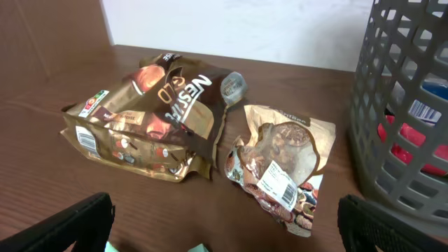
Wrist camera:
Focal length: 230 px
**Question:** Should someone behind the camera, looking the same way, grab the brown Nescafe bag near (x=145, y=128) with their right or left hand to avoid reaching across their body?
**Answer:** Left

**Question:** Does the brown Nescafe bag near (x=145, y=128) come before or after the image centre in a right-to-left scan?
**Answer:** After

